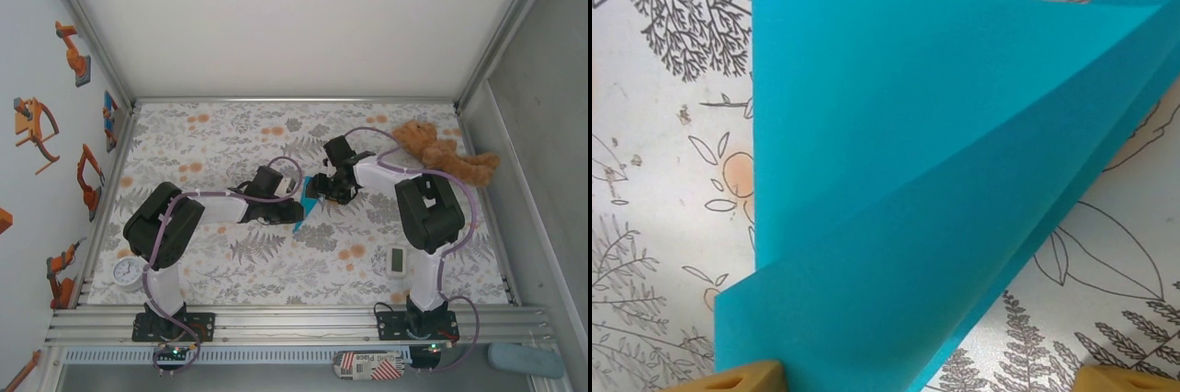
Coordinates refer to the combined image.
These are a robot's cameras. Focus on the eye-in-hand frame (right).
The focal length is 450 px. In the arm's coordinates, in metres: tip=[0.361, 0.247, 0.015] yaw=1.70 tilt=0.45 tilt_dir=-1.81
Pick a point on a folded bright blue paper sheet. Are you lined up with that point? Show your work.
Folded bright blue paper sheet: pixel (911, 154)
Spot straight below the gripper: (950, 362)
Error right in the image ≈ -0.007 m
Error up in the image ≈ 0.047 m
Image right, in the arm's axes = (cos(yaw), sin(yaw)) = (cos(1.70), sin(1.70)) = (-0.129, 0.992)
Image up, in the arm's axes = (-sin(yaw), cos(yaw)) = (-0.992, -0.129)
Move = error right · image right + error up · image up = -0.007 · (-0.129, 0.992) + 0.047 · (-0.992, -0.129) = (-0.046, -0.013) m
Target = tip + move = (0.361, 0.247) + (-0.046, -0.013) = (0.315, 0.234) m
Length of the move = √((-0.046)² + (-0.013)²) = 0.048 m
Lined up (within 0.02 m)? 0.048 ≥ 0.02, so no
